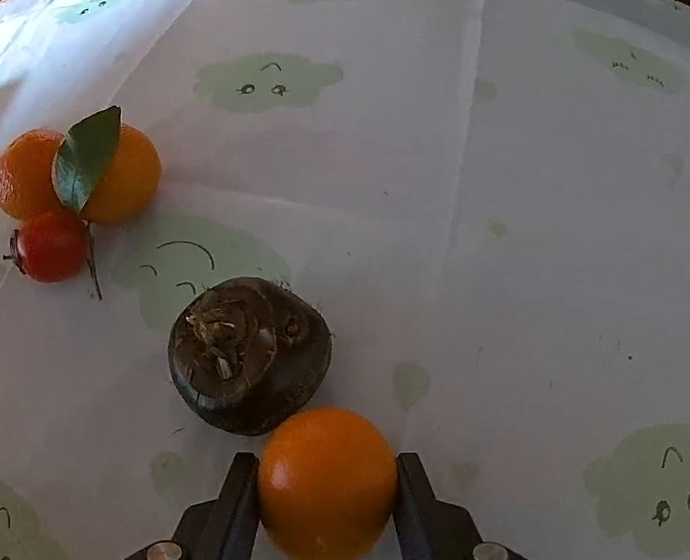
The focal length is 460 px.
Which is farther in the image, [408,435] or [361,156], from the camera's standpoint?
[361,156]

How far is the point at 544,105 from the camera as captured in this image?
0.588 feet

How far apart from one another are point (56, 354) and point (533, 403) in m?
0.16

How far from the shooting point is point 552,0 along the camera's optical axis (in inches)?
8.68

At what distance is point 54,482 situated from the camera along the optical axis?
119 millimetres

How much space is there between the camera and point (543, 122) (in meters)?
0.17

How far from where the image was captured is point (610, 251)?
147 mm

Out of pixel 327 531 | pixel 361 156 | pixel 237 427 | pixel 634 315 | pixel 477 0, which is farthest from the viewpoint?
pixel 477 0

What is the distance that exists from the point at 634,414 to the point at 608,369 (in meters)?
0.02

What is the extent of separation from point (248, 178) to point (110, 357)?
0.267 feet

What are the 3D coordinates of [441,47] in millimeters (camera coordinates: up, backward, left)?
(111, -197, -46)

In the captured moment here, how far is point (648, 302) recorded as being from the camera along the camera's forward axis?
0.14 m

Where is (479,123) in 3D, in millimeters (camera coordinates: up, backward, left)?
(64, -175, -54)

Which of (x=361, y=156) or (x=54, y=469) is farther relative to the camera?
(x=361, y=156)

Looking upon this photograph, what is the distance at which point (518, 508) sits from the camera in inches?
4.41

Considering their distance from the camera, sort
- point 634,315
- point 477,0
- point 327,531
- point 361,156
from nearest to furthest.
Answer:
1. point 327,531
2. point 634,315
3. point 361,156
4. point 477,0

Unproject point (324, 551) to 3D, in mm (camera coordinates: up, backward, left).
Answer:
(-61, -92, 4)

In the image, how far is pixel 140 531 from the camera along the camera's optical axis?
0.11 m

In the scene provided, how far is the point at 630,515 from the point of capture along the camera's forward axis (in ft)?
0.35

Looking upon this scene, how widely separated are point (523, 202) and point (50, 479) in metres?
0.19

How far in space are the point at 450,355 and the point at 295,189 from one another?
7.9 centimetres

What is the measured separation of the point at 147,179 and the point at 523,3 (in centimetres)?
22.1

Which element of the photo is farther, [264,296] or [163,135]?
[163,135]
